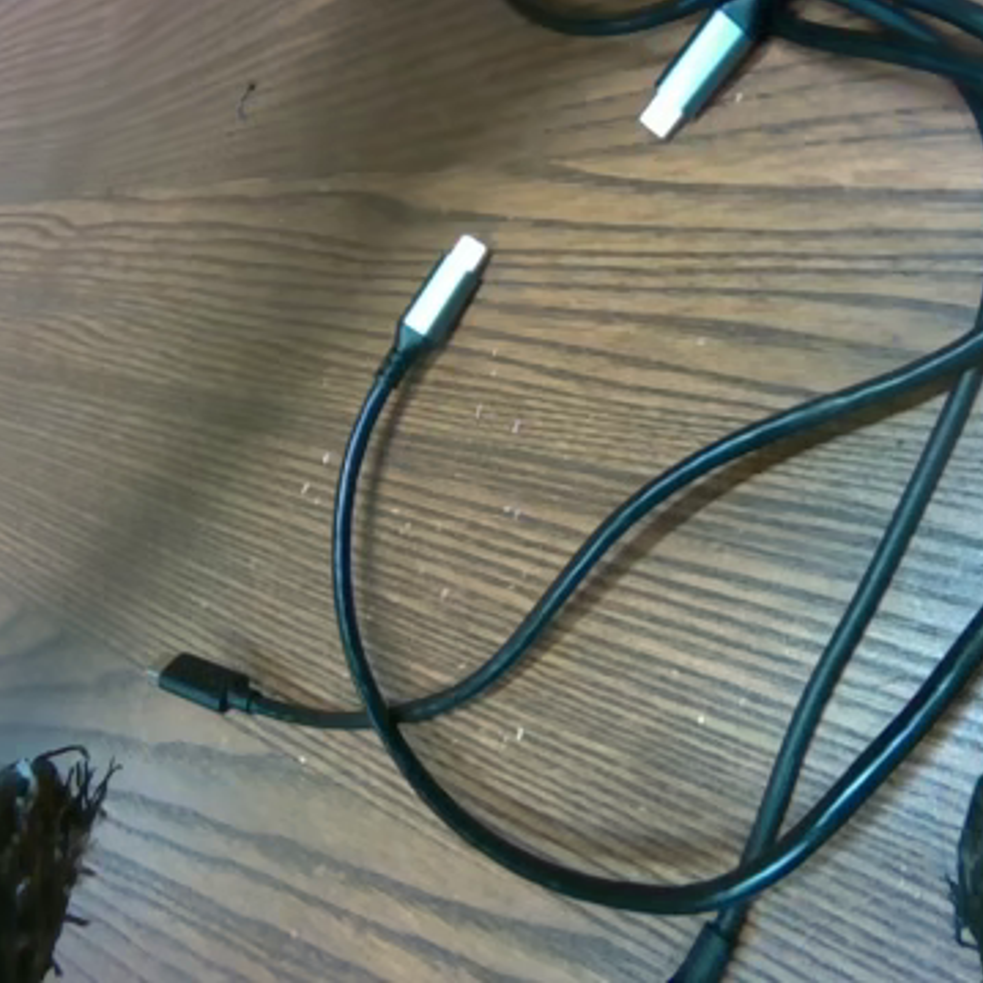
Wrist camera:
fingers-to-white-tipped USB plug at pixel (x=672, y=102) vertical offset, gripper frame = 6.7 centimeters up
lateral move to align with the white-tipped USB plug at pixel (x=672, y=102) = 3.0 centimeters to the right
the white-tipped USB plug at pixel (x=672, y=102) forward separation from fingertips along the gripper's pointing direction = 14.7 centimeters
